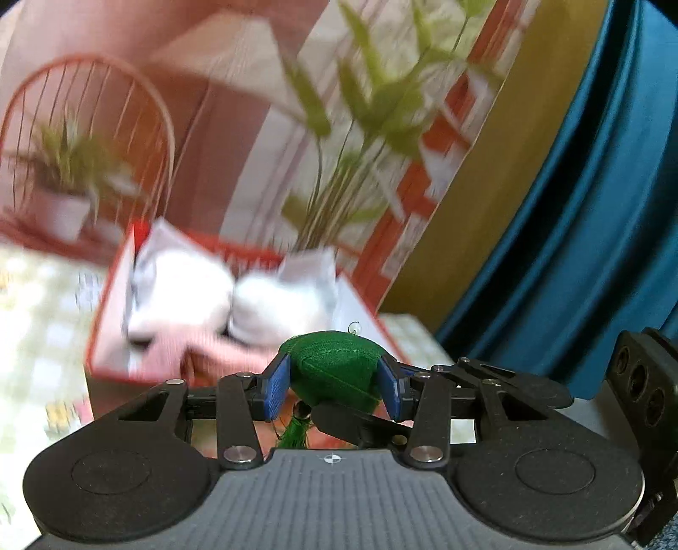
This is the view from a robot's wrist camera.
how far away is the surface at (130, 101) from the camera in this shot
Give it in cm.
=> 35.9 cm
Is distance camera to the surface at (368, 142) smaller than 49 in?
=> Yes
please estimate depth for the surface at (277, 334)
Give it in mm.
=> 325 mm
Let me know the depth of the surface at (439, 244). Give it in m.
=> 0.710 m
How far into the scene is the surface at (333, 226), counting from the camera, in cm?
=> 58.9 cm
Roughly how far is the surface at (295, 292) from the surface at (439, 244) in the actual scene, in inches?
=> 18.6 in
